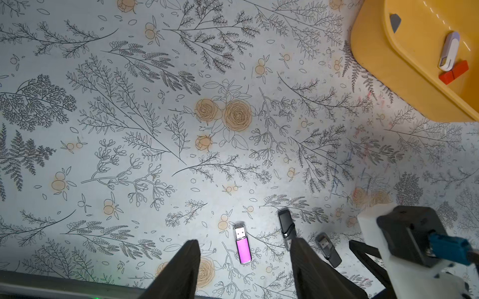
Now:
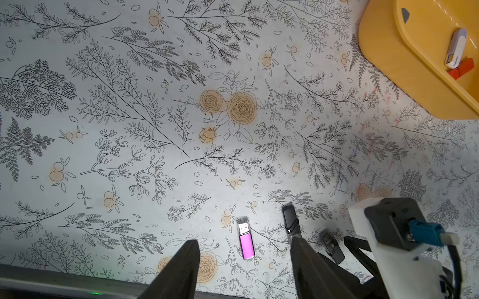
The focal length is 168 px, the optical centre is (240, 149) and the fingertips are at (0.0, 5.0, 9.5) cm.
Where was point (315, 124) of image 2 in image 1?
[309, 130]
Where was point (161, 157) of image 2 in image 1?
[158, 165]
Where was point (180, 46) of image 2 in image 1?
[176, 57]
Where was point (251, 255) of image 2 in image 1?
[248, 259]
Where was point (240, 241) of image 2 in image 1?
[236, 246]
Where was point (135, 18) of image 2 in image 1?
[132, 32]
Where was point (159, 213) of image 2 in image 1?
[157, 219]
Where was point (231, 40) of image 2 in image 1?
[225, 50]
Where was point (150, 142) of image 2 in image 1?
[147, 150]
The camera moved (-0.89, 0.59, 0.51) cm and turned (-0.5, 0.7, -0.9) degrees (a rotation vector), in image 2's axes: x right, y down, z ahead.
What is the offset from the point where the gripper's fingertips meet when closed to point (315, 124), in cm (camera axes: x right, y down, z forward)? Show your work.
In image 1: (309, 130)
Lens distortion: small
With the camera's turn undone = (309, 130) rotated by (0.5, -0.7, 0.9) degrees = (307, 130)
Shift in x = 307 − 315 = -8 px, too small to triangulate
Estimated depth ≈ 23.7 cm
Right of the camera ≈ 10.4 cm
Down from the camera ≈ -3.2 cm
Offset = (right, down, depth) − fingertips = (10.4, -3.2, 23.7) − (0.0, 5.0, 9.5) = (10.4, -8.2, 14.2) cm
Would closing now pinch that exact spot? no
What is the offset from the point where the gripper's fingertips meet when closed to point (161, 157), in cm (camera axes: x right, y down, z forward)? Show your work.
In image 1: (158, 165)
Lens distortion: small
With the camera's turn undone = (158, 165) rotated by (0.5, -0.7, 0.9) degrees = (155, 162)
Shift in x = 155 − 161 = -6 px, too small to triangulate
Estimated depth ≈ 19.9 cm
Right of the camera = (x − centre x) × depth / focal length = (161 − 240) × 19.9 / 168 = -9.4 cm
Down from the camera = (y − centre y) × depth / focal length = (157 − 149) × 19.9 / 168 = 0.9 cm
Offset = (right, down, depth) − fingertips = (-9.4, 0.9, 19.9) − (0.0, 5.0, 9.5) = (-9.4, -4.1, 10.4) cm
Would closing now pinch that exact spot? no
